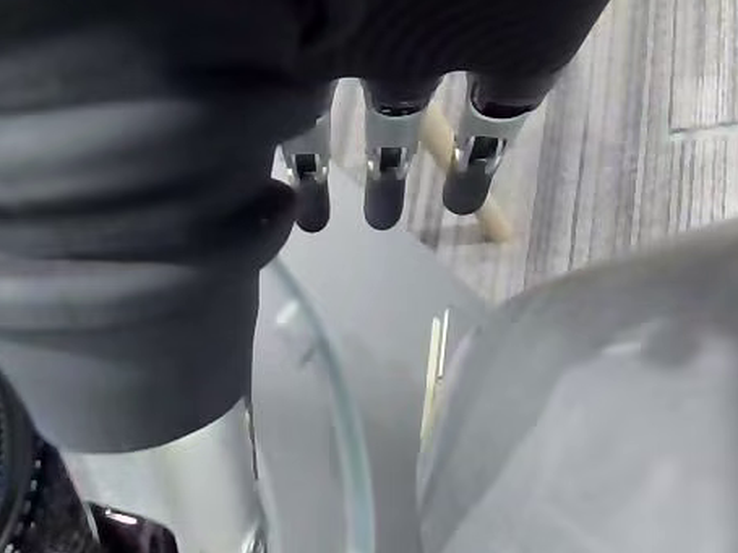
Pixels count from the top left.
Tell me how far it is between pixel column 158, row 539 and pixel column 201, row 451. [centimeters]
Around 1.5 cm
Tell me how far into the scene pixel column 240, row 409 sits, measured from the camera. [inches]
Around 2.5 in
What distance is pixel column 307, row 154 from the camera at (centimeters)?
Around 14.8 cm
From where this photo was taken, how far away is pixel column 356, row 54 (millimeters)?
Around 71 mm
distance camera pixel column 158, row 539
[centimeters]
Around 5.9 cm
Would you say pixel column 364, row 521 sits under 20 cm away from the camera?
No
